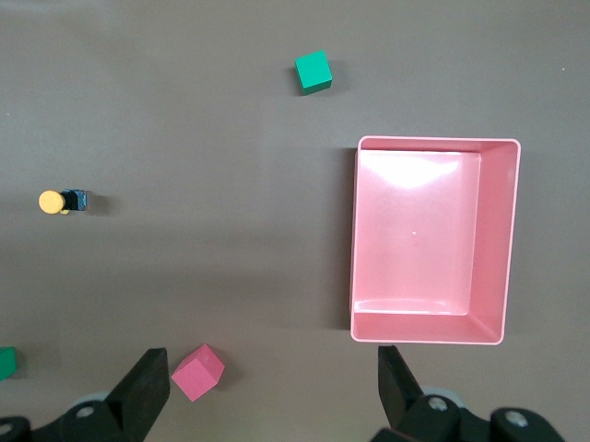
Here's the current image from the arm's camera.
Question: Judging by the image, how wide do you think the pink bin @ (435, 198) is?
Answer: 25.3 cm

